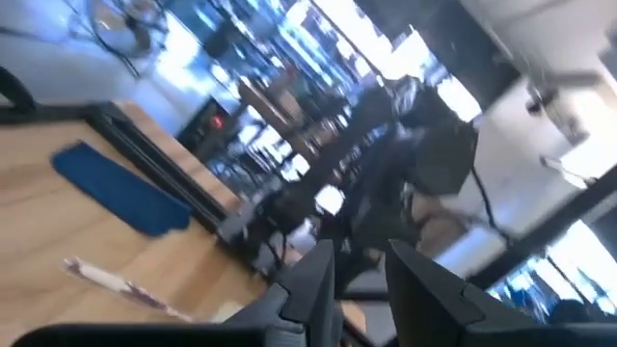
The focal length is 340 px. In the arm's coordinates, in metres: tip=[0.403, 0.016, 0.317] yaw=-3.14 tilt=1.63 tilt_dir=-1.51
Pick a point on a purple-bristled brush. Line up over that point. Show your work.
Purple-bristled brush: pixel (77, 268)
Spot straight below the gripper: below the image
Offset right in the image ≈ -0.125 m
Offset up in the image ≈ 0.245 m
Image right, in the arm's axes = (cos(yaw), sin(yaw)) = (cos(-3.14), sin(-3.14)) = (-1.000, -0.002)
Image up, in the arm's axes = (-sin(yaw), cos(yaw)) = (0.002, -1.000)
Move = offset right × image right + offset up × image up = -0.125 × (-1.000, -0.002) + 0.245 × (0.002, -1.000) = (0.125, -0.245) m
New position = tip + move = (0.403, 0.016) + (0.125, -0.245) = (0.528, -0.229) m
Distance to move = √(0.125² + (-0.245)²) = 0.275 m
Lined up to begin with (within 0.02 m)? 0.275 ≥ 0.02, so no
